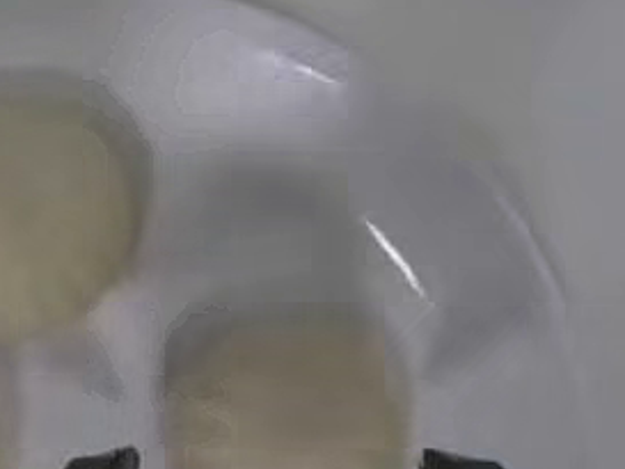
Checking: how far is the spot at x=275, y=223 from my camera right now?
0.270 m
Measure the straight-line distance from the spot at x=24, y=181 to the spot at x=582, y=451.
0.210 m
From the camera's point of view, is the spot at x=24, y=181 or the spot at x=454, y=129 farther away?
The spot at x=454, y=129
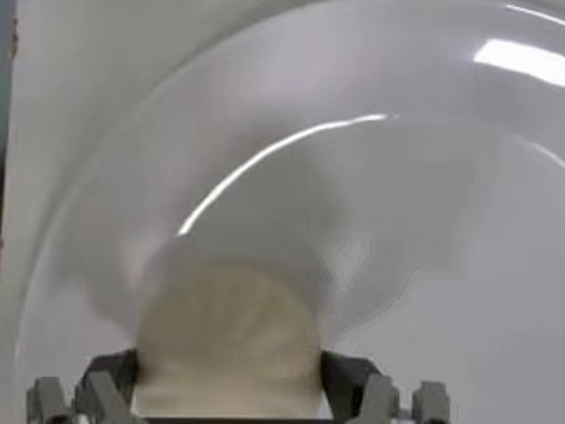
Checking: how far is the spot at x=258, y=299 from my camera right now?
0.230 m
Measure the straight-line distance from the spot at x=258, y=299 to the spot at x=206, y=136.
0.071 m
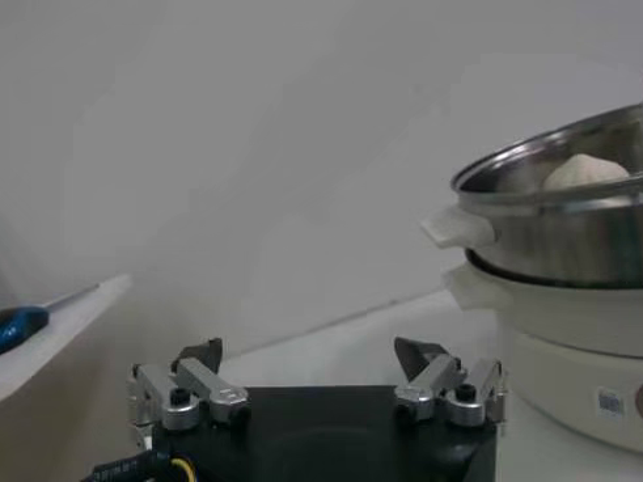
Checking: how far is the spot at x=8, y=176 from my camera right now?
0.663 m
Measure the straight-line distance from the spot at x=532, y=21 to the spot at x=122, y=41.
0.606 m
